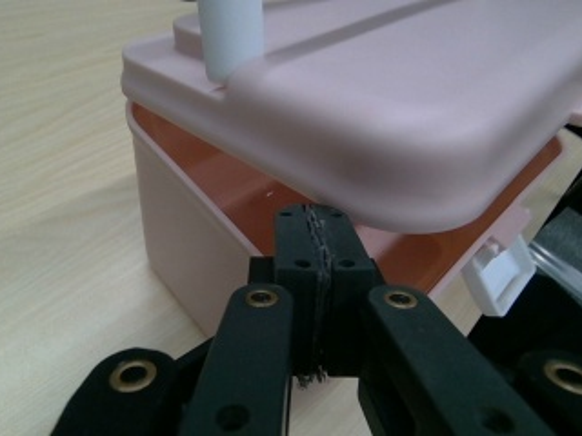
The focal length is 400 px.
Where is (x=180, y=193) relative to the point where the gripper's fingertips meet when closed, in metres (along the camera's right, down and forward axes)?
(-0.052, -0.018, 0.053)

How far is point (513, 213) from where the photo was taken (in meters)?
0.192

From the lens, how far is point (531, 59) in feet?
0.448

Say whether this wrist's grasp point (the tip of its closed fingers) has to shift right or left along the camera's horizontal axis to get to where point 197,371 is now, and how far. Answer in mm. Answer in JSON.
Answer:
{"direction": "left", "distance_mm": 21}

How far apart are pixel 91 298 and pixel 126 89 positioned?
5.63 inches

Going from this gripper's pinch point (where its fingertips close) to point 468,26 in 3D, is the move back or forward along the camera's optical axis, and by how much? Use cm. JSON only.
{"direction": "forward", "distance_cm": 5.3}

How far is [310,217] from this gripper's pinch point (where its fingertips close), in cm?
1.6

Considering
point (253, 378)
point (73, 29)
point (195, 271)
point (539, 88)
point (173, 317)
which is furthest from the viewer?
point (73, 29)

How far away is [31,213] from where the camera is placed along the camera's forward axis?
0.890ft

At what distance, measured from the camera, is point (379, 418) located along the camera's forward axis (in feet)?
0.234

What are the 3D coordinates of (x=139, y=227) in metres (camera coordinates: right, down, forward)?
(-0.111, 0.007, 0.285)

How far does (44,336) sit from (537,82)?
0.877 ft

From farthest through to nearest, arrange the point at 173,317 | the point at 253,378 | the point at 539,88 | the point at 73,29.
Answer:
1. the point at 73,29
2. the point at 173,317
3. the point at 539,88
4. the point at 253,378

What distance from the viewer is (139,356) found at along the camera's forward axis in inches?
2.36

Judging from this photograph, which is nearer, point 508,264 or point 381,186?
point 381,186

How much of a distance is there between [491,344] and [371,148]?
1.140ft

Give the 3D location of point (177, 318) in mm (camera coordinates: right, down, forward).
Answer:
(-73, 65, 251)

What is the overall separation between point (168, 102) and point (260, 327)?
0.117 m

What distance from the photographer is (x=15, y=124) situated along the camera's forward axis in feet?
1.043

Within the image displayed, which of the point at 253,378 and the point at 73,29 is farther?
the point at 73,29

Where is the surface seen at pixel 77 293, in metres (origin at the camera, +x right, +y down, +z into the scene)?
(-0.136, 0.048, 0.245)

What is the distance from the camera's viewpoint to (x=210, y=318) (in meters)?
0.216

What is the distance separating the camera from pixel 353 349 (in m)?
0.083

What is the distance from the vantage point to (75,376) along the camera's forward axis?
21.6 centimetres

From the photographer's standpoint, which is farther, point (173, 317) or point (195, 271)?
point (173, 317)

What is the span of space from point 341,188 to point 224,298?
10.6cm

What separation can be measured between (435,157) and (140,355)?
87 mm
